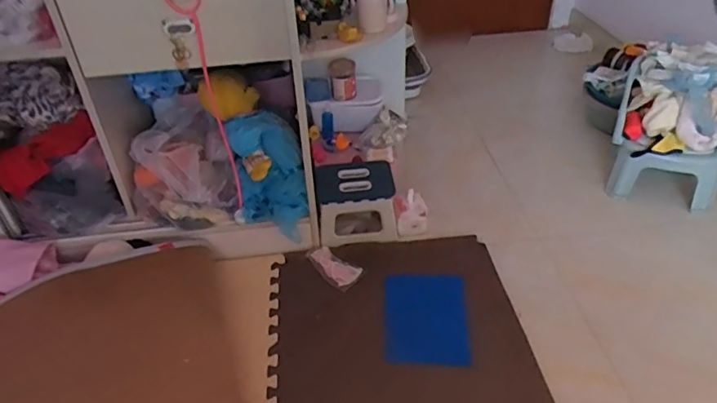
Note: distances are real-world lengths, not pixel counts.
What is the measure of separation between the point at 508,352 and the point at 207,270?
2.603 feet

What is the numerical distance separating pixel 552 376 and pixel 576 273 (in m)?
0.369

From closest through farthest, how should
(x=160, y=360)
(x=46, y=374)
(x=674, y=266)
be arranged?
(x=46, y=374)
(x=160, y=360)
(x=674, y=266)

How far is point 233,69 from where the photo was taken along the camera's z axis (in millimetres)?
1330

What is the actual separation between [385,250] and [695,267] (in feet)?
2.900

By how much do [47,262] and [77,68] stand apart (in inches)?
20.51

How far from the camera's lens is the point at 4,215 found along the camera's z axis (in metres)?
1.413

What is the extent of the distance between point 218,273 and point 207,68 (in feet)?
1.784

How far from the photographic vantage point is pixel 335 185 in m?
1.506

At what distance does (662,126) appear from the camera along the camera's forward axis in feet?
5.210

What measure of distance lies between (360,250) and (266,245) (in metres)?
0.268

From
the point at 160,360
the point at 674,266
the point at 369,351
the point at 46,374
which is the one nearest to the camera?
the point at 46,374

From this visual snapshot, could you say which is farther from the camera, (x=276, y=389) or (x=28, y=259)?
(x=28, y=259)

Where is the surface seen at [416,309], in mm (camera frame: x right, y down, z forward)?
(148, 275, 1364)

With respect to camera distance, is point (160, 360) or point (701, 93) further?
point (701, 93)

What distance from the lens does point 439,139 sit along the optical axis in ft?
6.568

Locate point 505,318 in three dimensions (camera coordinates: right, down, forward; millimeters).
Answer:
(363, 290, 1331)

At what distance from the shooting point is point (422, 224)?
1607 mm

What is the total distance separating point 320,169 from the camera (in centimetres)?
158.3

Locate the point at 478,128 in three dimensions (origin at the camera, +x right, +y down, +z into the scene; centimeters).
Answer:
(49.4, -30.2, 221.7)

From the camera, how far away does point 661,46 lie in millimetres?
1609

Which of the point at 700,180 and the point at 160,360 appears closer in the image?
the point at 160,360

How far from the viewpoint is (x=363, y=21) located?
4.791ft
